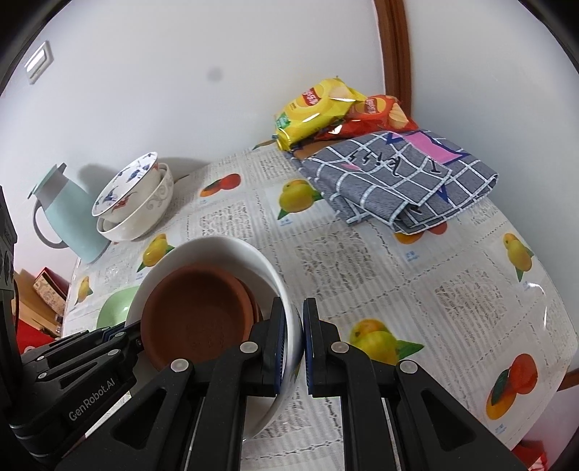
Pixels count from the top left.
front-most of the clay dish at pixel (199,311), the fruit-print tablecloth at pixel (362,261): clay dish
true distance the clay dish at pixel (199,311) to the fruit-print tablecloth at pixel (362,261) (cm): 18.3
which nearer the point at (347,378) or the white bowl at pixel (224,250): point at (347,378)
less depth (the point at (238,302) vs the point at (309,101)): point at (238,302)
the point at (386,301) distance from viewpoint (cm): 21.2
estimated depth of the point at (402,207) (cm): 20.1
